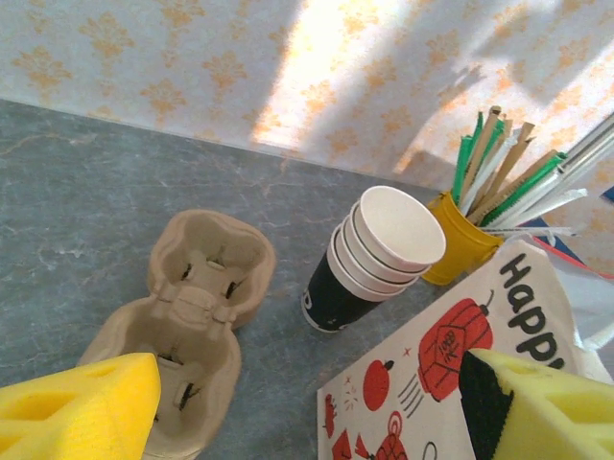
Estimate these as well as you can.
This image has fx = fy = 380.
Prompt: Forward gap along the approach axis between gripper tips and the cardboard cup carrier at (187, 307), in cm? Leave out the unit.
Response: 17.4

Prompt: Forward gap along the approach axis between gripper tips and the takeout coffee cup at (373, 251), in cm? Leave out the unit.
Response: 20.4

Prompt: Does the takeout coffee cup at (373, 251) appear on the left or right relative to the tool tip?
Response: right

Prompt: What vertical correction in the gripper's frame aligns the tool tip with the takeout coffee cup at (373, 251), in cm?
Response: 7.9 down

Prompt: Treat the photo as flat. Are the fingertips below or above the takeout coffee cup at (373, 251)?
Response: below

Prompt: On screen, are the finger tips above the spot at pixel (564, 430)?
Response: yes

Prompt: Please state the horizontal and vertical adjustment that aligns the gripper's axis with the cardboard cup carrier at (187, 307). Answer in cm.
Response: 9.6 left / 11.4 down

